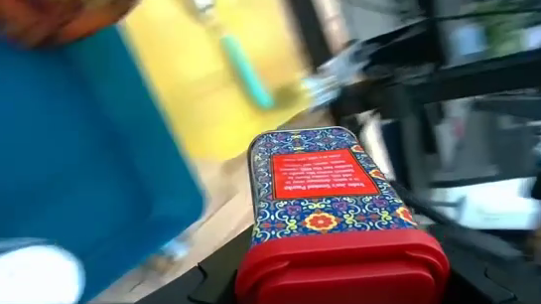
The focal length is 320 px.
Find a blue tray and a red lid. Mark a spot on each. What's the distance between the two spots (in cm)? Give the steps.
Blue tray: at (89, 187), depth ≈ 28.3 cm
Red lid: at (338, 291), depth ≈ 6.5 cm
Gap in the image plane ≈ 19.8 cm
Depth gap = 28.3 - 6.5 = 21.8 cm
Straight-line distance = √(gap in the image plane² + depth gap²) = √(19.8² + 21.8²) = 29.4 cm
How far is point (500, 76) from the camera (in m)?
0.44
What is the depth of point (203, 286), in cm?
6.5
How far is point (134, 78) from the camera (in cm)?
27.2
